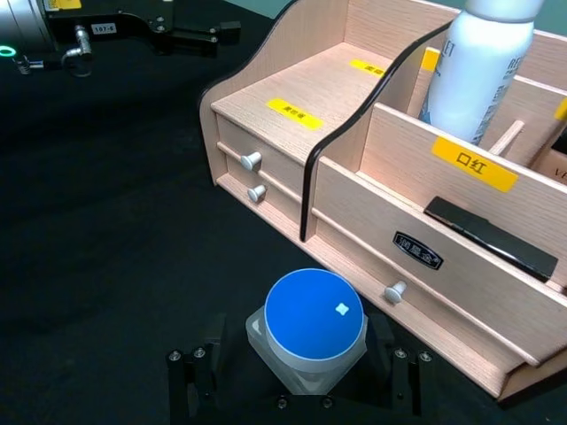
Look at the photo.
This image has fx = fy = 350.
the spot at x=530, y=159 vs the blue-lidded jar near x=314, y=322 nearer: the blue-lidded jar near x=314, y=322
relative depth the spot at x=138, y=88 wrt the spot at x=275, y=90: 0.167 m
the spot at x=159, y=289 distance from viewpoint: 0.258 m
viewer distance to the spot at x=473, y=382: 0.217 m
the spot at x=419, y=332 z distance from camera: 0.233 m
the spot at x=99, y=188 range from camera: 0.330 m
the spot at x=530, y=159 → the blue-lidded jar near x=314, y=322 length: 0.190 m
dist the spot at x=419, y=332 to the spot at x=159, y=289: 0.186 m
